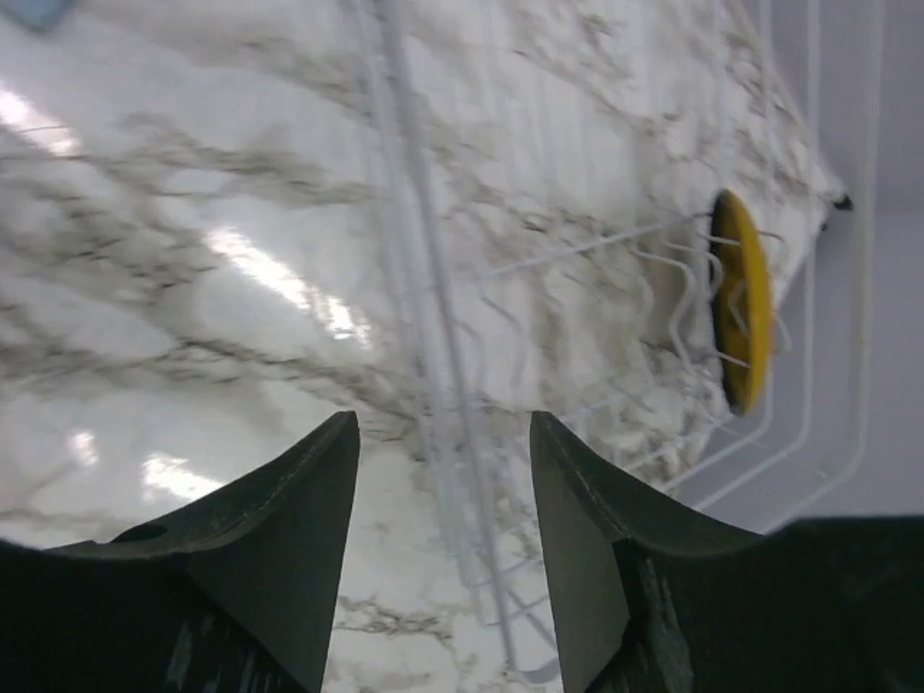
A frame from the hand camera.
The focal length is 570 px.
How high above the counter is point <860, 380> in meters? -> 0.069 m
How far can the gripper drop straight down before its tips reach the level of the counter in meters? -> 0.180 m
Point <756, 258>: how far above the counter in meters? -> 0.104 m
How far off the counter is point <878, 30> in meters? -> 0.069 m
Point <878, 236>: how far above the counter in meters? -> 0.026 m
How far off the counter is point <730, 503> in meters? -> 0.020 m
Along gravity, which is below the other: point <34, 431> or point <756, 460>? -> point <34, 431>
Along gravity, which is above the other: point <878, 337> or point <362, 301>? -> point <878, 337>
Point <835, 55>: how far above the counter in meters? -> 0.037 m
